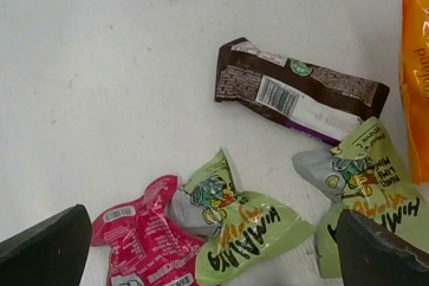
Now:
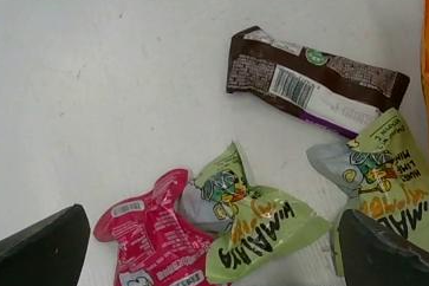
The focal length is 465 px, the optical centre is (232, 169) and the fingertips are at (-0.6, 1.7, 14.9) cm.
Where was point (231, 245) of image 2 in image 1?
[219, 248]
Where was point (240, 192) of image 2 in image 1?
[228, 197]
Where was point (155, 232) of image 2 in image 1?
[146, 236]
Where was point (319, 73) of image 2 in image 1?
[304, 84]
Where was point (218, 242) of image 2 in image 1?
[207, 246]
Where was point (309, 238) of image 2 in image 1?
[294, 241]
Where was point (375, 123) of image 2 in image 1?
[356, 131]
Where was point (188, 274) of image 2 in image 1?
[178, 277]
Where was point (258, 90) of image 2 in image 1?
[245, 99]
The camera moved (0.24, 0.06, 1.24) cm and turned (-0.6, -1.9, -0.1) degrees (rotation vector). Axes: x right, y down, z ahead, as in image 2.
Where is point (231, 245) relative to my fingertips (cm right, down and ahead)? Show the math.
In image 1: (219, 248)
Lens distortion: small
Corrected for the turn = (219, 248) rotated by (0.6, 1.9, 0.1) degrees = (234, 243)
Disparity in x = 234 - 231 = 3 px, too small to triangulate
Estimated depth ≈ 29.2 cm
Right of the camera = (x - centre x) × depth / focal length = (231 - 232) × 29.2 / 465 = -0.1 cm
Down from the camera = (y - centre y) × depth / focal length = (245 - 169) × 29.2 / 465 = 4.8 cm
From the fingertips = (right, down, depth) - fingertips = (-0.1, 4.8, 29.2) - (-0.6, 1.7, 14.9) = (0.5, 3.1, 14.3) cm
Between the fingers? no
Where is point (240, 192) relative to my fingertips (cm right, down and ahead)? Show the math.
In image 1: (228, 197)
Lens distortion: small
Corrected for the turn = (228, 197) rotated by (0.6, 1.9, 0.1) degrees = (243, 192)
Disparity in x = 243 - 240 = 3 px, too small to triangulate
Estimated depth ≈ 30.8 cm
Right of the camera = (x - centre x) × depth / focal length = (240 - 232) × 30.8 / 465 = 0.5 cm
Down from the camera = (y - centre y) × depth / focal length = (192 - 169) × 30.8 / 465 = 1.5 cm
From the fingertips = (right, down, depth) - fingertips = (0.5, 1.5, 30.8) - (-0.6, 1.7, 14.9) = (1.1, -0.2, 15.9) cm
Between the fingers? no
